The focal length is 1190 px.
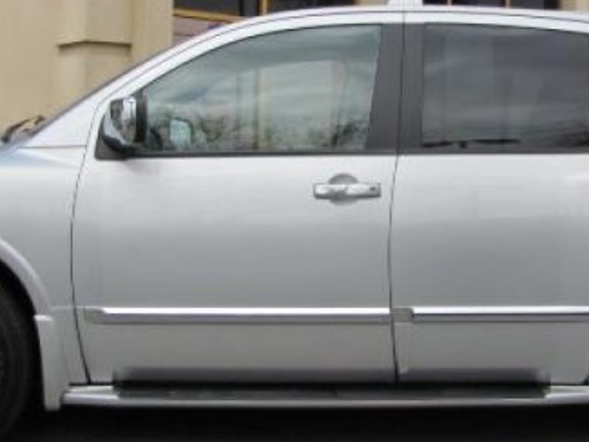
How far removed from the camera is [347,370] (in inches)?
199

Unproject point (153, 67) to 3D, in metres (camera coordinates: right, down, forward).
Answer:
(-0.62, -0.67, 5.23)

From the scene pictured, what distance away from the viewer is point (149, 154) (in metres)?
5.03

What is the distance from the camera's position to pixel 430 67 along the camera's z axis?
518 cm

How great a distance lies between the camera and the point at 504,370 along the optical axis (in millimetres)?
5055

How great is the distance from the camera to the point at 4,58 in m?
11.0

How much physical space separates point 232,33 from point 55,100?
5.22 meters

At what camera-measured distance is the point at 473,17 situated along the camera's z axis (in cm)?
528

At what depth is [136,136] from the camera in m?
4.97

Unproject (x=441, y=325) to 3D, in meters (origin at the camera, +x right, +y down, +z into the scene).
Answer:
(0.62, 0.44, 4.98)

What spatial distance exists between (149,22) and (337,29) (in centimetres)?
476

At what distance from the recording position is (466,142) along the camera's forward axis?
5.09 m

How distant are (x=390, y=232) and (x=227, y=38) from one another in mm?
1132

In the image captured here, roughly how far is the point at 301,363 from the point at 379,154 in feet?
3.08

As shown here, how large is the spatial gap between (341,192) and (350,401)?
87 centimetres

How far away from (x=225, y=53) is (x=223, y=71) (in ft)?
0.27

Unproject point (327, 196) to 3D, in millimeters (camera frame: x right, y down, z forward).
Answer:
(137, -103, 4966)

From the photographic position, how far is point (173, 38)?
10.2 metres
